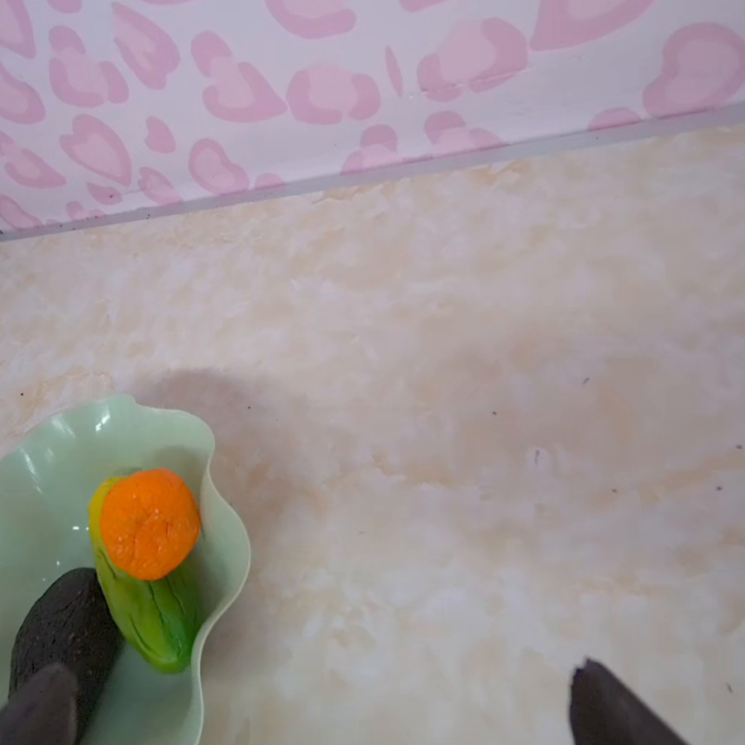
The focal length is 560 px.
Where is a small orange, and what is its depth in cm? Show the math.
Location: (147, 510)
Endpoints: (130, 475), (169, 573)
Size in the image = √((169 - 130)² + (573 - 475)²) = 105 px
Physical size ≈ 4.9 cm
Distance = focal length · physical size / size in the image = 560 · 4.9 / 105 = 26.1 cm
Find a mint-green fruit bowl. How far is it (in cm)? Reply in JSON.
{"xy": [15, 541], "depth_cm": 36.0}
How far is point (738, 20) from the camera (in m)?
0.328
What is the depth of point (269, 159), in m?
0.502
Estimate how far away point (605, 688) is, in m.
0.083
